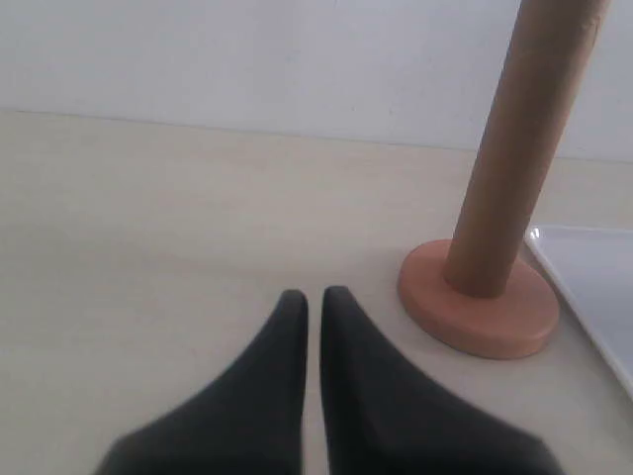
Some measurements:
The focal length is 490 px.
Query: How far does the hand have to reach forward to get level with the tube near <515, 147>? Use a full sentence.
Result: Depth-wise, along the approach, the tube near <515, 147> lies in front of the fingers by 217 mm.
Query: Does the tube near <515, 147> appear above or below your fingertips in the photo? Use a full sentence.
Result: The tube near <515, 147> appears above the fingertips in the photo.
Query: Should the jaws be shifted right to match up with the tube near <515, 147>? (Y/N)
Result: Y
